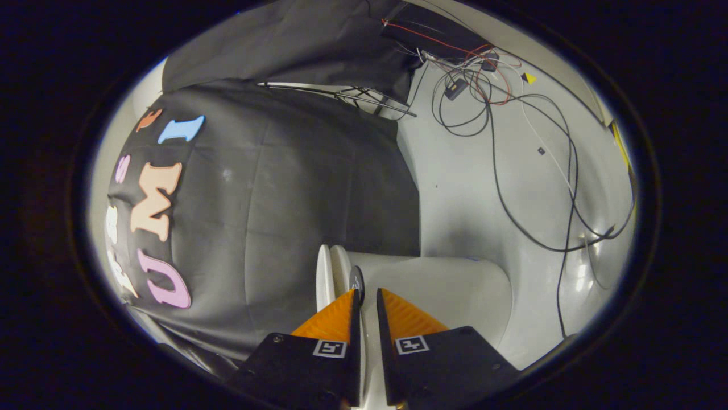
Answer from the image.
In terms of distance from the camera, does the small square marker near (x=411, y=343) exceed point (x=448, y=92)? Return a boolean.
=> False
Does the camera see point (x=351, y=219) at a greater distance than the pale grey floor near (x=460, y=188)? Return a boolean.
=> True
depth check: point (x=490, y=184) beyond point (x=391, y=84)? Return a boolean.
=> False
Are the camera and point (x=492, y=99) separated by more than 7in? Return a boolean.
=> True
